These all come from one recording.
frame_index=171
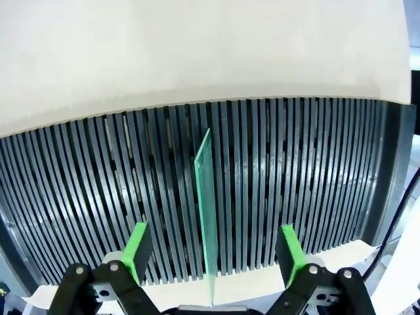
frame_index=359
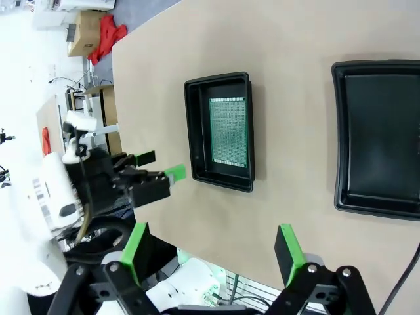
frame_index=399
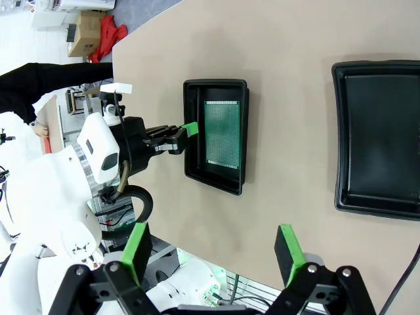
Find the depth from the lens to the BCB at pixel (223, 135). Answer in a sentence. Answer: In camera coordinates, the BCB at pixel (223, 135) has a depth of 42 cm.
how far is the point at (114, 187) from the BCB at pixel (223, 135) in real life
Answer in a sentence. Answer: Going straight from the BCB at pixel (223, 135) to the point at (114, 187) covers 21 cm.
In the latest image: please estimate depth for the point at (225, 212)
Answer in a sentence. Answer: From where the picture was taken, the point at (225, 212) is about 46 cm away.
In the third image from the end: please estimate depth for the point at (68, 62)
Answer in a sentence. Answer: As far as I can tell, the point at (68, 62) is 16 cm from the camera.
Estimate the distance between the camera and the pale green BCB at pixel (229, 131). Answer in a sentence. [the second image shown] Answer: The estimated depth of the pale green BCB at pixel (229, 131) from the camera is 41 cm.
